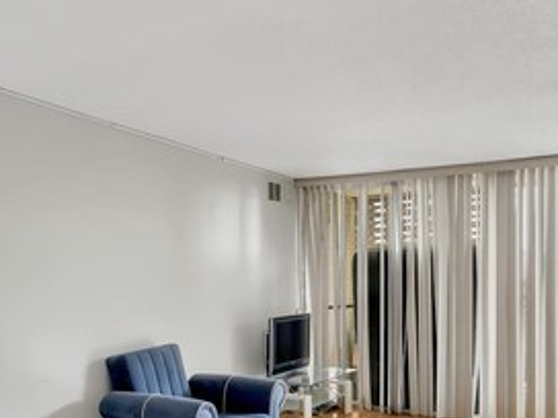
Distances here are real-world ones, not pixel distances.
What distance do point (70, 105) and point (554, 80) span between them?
2.87m

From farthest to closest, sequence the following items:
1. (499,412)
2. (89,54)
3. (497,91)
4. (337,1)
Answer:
(499,412), (497,91), (89,54), (337,1)

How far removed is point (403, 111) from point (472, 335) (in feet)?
8.76

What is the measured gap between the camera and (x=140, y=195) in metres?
4.54

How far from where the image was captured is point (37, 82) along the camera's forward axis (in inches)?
139

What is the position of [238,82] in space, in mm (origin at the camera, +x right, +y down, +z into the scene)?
(-226, -685, 3563)

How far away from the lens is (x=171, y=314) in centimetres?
473

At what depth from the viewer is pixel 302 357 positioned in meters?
5.90

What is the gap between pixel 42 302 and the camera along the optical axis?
12.1 feet

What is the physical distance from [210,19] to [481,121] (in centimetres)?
238

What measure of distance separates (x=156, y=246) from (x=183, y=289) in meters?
0.47

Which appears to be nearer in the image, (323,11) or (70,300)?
(323,11)

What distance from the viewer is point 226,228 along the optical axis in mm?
5538

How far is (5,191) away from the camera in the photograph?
355 centimetres

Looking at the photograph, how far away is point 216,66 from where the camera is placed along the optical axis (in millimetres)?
3311

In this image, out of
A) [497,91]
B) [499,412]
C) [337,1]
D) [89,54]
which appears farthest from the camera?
[499,412]

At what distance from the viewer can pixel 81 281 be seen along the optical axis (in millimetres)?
3955

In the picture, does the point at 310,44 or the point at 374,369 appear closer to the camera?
the point at 310,44

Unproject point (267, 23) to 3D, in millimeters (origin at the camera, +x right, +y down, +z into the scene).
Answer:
(-49, -780, 2776)

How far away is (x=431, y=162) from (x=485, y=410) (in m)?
2.41

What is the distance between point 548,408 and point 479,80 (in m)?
3.36

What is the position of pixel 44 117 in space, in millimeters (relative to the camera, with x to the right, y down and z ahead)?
(-1448, -538, 3862)
